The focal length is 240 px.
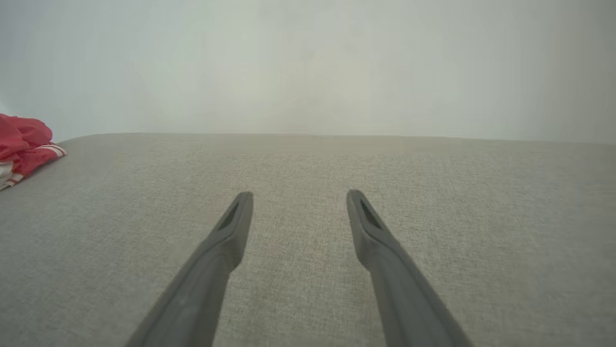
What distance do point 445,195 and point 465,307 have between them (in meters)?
0.095

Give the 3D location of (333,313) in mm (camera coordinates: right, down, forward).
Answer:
(12, 62, 118)

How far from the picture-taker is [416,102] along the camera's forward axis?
43.2 centimetres

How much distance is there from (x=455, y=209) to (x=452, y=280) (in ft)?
0.211

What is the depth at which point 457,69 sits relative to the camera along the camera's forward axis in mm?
389

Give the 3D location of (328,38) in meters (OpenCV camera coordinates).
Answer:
(0.034, -0.272, 0.414)

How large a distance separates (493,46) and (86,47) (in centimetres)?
86.9

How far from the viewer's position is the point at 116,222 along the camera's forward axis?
18.9cm

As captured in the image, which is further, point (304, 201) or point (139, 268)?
point (304, 201)

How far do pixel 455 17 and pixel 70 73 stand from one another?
0.907m

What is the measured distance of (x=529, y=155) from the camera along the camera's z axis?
240 mm

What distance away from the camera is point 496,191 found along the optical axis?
188mm

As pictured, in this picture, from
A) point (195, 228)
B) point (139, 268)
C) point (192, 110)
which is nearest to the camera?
point (139, 268)

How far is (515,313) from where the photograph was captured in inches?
4.35

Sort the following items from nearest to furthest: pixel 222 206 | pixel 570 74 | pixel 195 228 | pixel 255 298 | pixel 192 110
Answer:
pixel 255 298 < pixel 195 228 < pixel 222 206 < pixel 570 74 < pixel 192 110

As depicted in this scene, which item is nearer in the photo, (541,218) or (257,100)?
(541,218)

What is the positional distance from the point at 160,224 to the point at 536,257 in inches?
10.10

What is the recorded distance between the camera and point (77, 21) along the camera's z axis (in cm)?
51.4

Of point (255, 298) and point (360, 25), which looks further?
point (360, 25)

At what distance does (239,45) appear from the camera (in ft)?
1.498

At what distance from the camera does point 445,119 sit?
1.424 feet

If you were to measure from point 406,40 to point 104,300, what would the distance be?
494 mm

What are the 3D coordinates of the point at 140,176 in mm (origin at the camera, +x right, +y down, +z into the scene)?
(-184, -17, 252)
